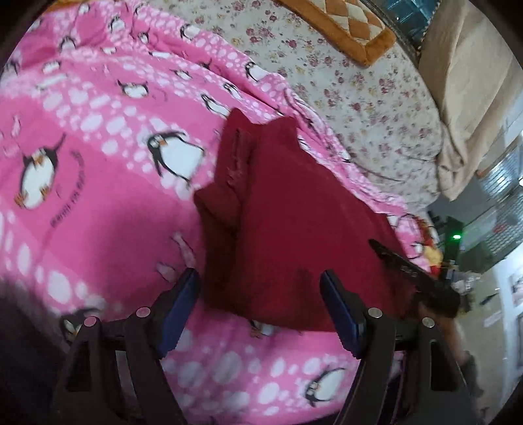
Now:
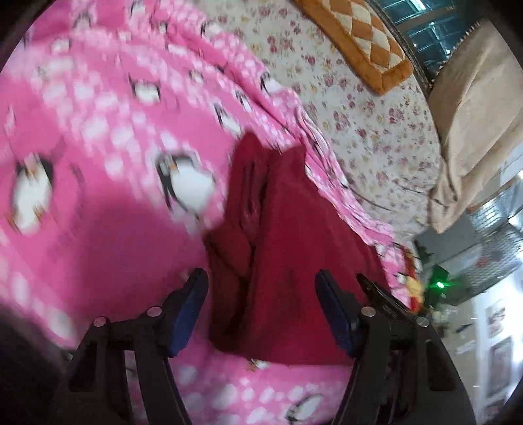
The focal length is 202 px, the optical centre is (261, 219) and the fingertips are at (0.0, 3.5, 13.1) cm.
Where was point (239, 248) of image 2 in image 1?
[228, 203]
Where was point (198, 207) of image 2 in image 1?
[187, 173]
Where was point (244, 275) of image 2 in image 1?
[232, 226]
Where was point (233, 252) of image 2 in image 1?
[222, 207]
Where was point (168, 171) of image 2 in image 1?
[157, 144]
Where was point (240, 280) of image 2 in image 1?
[229, 233]
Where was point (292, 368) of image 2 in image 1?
[304, 334]
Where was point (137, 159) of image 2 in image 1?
[129, 140]
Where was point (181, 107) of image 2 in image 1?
[168, 98]
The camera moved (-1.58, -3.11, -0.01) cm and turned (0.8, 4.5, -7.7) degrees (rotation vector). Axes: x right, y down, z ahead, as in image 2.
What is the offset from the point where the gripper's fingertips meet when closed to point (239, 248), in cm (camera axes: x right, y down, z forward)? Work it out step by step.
Match in image 1: (228, 203)
Lens distortion: small
Without the rotation = (228, 203) rotated by (-0.8, -4.5, 7.7) degrees = (214, 200)
Shift in y = 200 - 248 = -48 px
Pixels from centre = 200 - 219 = -19 px
Depth = (focal length * move down - pixels from centre * move ahead) / shift = (202 * (-3.11) - (-19) * (-0.01)) / (-48) = (-628.22 - 0.19) / (-48) = -628.41 / (-48) = 13.1 cm
Right of the camera = (x - centre x) * depth / focal length = (239 - 261) * 13.1 / 202 = -1.4 cm
Down from the camera = (y - centre y) * depth / focal length = (248 - 219) * 13.1 / 202 = 1.9 cm
Offset = (right, down, depth) - fingertips = (-1.4, 1.9, 13.1) - (0.0, 3.5, 13.1) = (-1.4, -1.6, 0.0) cm
Between the fingers? maybe
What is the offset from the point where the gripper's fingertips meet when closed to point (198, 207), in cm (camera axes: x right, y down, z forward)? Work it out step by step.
Match in image 1: (187, 173)
Lens distortion: too large to triangulate
Depth: about 13.6 cm
Right of the camera: about -4.4 cm
Down from the camera: about -0.9 cm
Offset = (right, down, depth) - fingertips = (-4.4, -0.9, 13.6) - (0.0, 3.5, 13.1) = (-4.4, -4.4, 0.5) cm
Between the fingers? no
